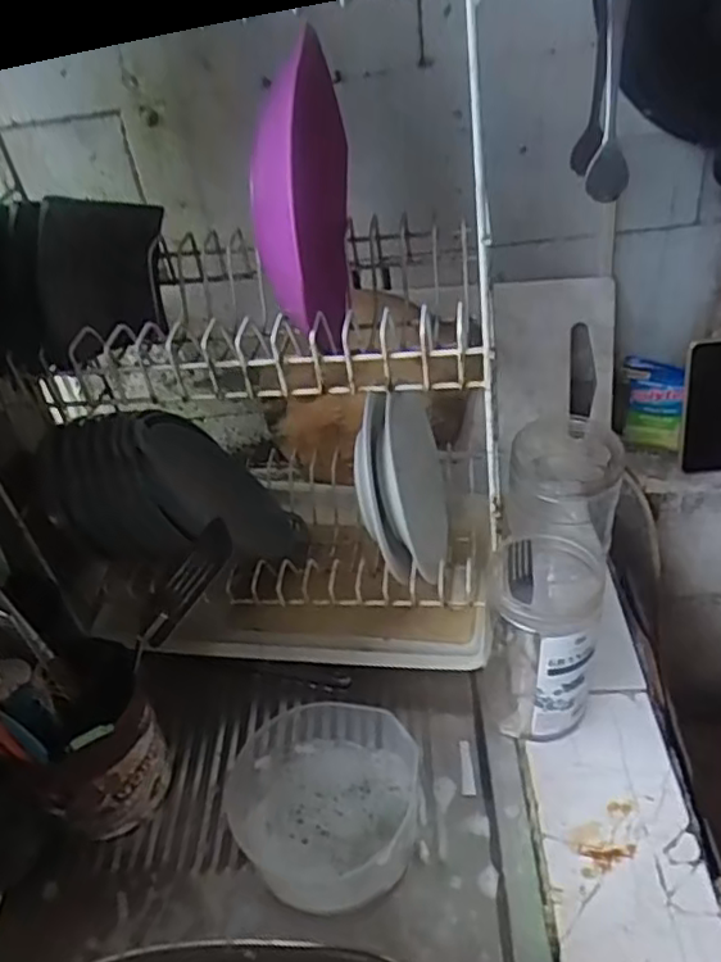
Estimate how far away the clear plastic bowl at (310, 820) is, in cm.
62.8
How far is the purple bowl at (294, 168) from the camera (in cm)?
55.1
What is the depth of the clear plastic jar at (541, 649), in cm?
63.8
